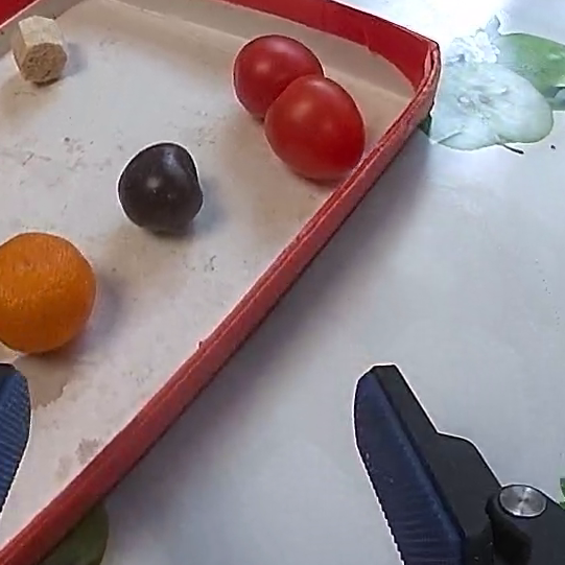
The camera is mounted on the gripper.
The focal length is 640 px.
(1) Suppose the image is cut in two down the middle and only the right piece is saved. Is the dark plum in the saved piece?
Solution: no
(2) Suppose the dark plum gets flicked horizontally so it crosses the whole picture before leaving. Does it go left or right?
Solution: right
